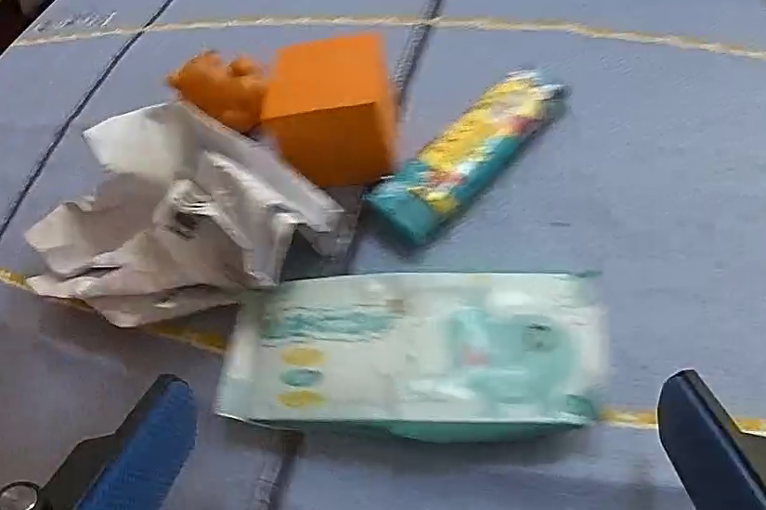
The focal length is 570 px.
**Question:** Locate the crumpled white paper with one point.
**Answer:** (174, 227)

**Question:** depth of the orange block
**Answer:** 16.5 centimeters

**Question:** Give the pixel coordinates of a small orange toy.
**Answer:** (218, 83)

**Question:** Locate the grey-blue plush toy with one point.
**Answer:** no grey-blue plush toy in this image

